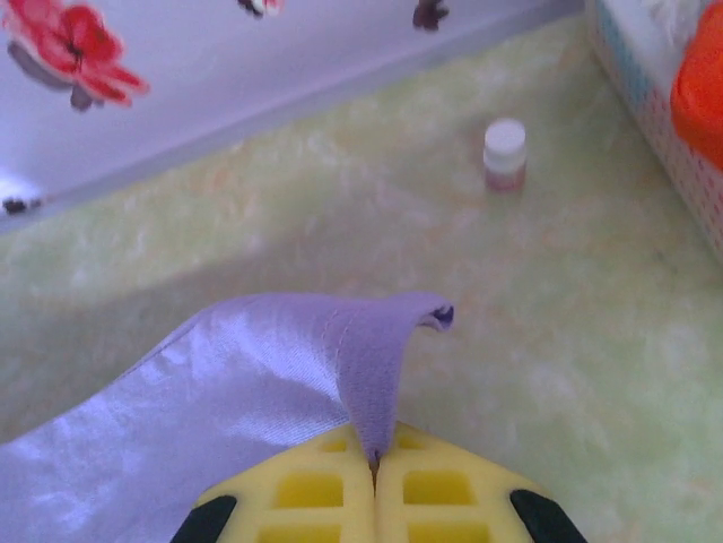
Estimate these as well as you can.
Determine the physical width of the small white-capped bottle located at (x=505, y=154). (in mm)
27 mm
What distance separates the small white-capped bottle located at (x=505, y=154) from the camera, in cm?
28.1 cm
